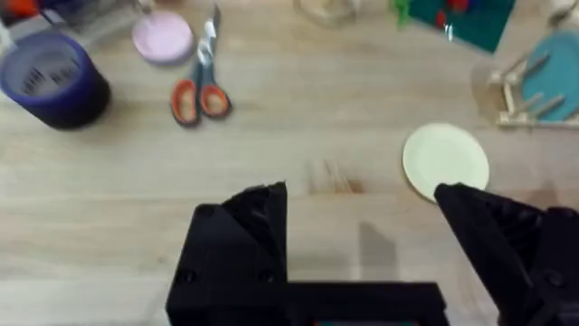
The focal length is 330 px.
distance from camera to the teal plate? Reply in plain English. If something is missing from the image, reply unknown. The teal plate appears at a camera distance of 42.2 cm.
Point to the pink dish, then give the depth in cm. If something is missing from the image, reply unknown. (x=163, y=38), 47.8 cm
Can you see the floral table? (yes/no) No.
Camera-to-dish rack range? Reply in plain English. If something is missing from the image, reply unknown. Seen from the camera, the dish rack lies at a depth of 47.7 cm.
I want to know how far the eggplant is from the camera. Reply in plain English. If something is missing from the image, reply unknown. unknown
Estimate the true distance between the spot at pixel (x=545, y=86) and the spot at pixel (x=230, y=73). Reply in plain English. Straight-line distance, the spot at pixel (x=545, y=86) to the spot at pixel (x=230, y=73): 42.7 cm.
